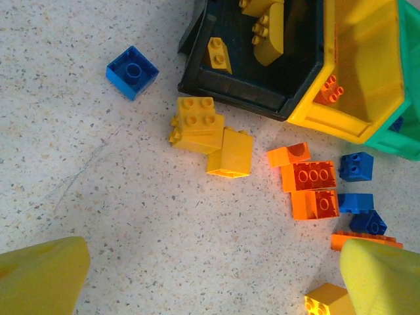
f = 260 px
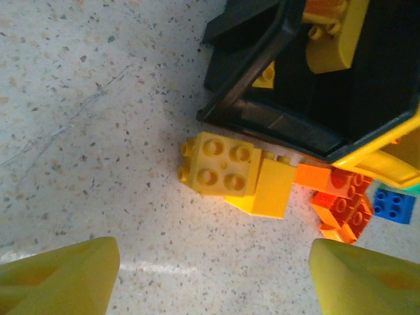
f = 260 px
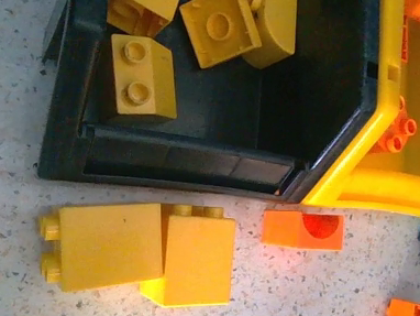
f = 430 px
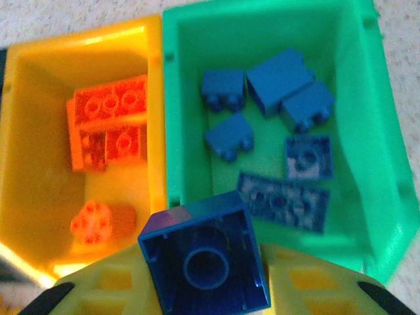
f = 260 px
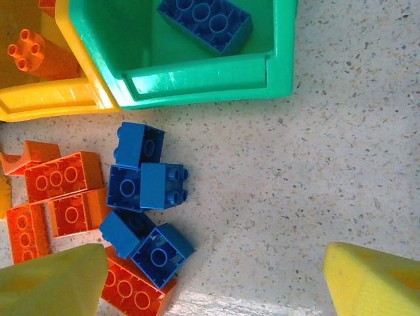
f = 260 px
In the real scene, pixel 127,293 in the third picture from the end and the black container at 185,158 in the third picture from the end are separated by 7.3 centimetres, point to point.
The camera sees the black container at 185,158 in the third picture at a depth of 17.6 centimetres.
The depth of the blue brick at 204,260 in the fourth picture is 8.1 centimetres.
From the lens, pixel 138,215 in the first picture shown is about 22.2 centimetres away.
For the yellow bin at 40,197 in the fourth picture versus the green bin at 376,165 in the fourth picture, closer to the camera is the green bin.
